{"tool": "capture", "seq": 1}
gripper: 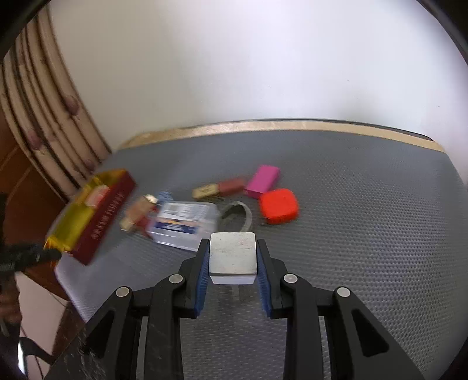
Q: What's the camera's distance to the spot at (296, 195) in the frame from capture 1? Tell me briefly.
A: About 0.248 meters.
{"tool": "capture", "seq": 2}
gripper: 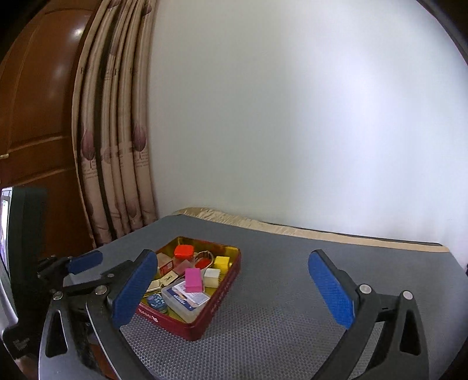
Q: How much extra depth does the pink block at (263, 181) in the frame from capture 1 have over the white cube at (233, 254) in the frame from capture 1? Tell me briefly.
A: Around 0.156 meters deeper.
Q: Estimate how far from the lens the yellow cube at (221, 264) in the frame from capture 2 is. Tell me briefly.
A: I'd say 0.389 meters.
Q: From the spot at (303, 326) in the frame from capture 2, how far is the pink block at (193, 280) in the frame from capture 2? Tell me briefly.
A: About 0.221 meters.
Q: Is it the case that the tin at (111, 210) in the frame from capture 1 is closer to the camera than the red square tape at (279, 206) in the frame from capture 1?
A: No
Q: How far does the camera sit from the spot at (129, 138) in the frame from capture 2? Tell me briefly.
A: I'd estimate 0.799 meters.
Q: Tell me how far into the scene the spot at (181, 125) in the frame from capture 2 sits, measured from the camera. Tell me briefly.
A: It's roughly 0.758 meters from the lens.
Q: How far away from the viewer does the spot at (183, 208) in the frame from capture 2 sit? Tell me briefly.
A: The depth is 0.888 meters.
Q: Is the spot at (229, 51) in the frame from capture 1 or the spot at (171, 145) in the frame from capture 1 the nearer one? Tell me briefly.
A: I'd say the spot at (229, 51) in the frame from capture 1.
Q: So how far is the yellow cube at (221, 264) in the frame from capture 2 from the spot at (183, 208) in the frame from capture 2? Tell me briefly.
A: My estimate is 0.556 meters.
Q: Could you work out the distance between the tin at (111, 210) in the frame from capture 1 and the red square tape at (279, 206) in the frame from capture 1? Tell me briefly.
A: About 0.334 meters, straight-line.
